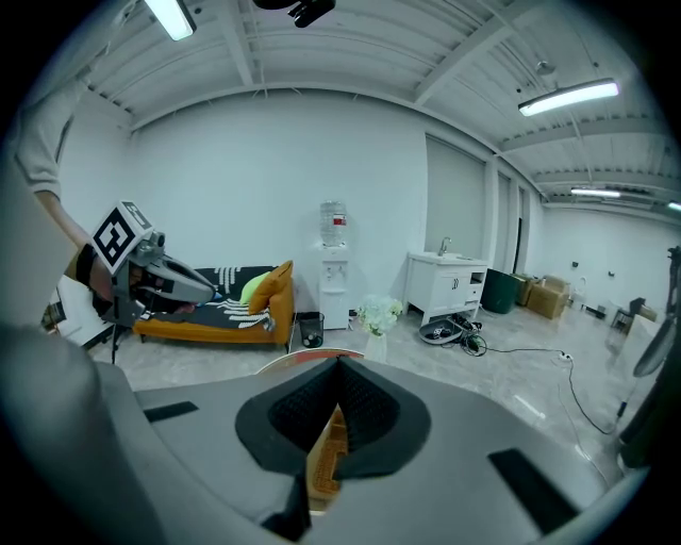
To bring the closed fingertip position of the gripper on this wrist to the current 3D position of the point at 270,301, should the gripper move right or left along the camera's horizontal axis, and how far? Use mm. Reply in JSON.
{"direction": "left", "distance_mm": 499}

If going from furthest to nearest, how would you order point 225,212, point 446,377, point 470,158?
point 470,158 → point 225,212 → point 446,377

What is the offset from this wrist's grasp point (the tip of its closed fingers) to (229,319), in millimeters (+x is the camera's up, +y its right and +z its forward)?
(-292, -841, 943)

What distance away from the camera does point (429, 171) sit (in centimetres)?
187.5

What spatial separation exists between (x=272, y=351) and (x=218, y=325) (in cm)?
51.0

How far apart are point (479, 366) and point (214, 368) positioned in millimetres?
2209

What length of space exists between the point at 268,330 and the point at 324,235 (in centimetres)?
96.7

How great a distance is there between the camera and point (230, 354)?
1141mm

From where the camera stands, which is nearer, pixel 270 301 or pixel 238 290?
pixel 270 301

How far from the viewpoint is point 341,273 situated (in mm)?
1523

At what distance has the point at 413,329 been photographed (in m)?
1.696

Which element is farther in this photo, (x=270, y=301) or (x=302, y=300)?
(x=302, y=300)

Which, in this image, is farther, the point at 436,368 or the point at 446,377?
the point at 436,368

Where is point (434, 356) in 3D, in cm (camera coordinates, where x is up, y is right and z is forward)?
(-74.4, 85.0, 125.0)

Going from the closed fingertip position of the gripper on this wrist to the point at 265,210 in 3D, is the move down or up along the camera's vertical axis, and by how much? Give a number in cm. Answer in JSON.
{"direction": "up", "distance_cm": 71.1}

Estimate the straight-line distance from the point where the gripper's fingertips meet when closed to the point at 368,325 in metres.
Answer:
0.321

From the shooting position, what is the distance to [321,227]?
149.9 cm

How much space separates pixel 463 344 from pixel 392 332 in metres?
0.769

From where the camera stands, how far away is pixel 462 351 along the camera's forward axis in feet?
4.090

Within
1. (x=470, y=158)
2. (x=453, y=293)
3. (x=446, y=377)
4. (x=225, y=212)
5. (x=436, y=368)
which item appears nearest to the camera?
(x=446, y=377)

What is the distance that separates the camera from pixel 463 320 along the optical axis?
1.503 metres

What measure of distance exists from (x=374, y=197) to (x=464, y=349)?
1.859 meters

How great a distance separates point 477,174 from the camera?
81.39 inches

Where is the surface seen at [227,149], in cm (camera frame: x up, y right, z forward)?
(133.5, -121.8, 123.9)

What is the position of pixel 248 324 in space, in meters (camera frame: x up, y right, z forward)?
(-0.363, -0.676, 1.049)

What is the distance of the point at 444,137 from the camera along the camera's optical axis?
1751 millimetres

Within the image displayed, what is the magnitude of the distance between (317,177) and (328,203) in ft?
1.304
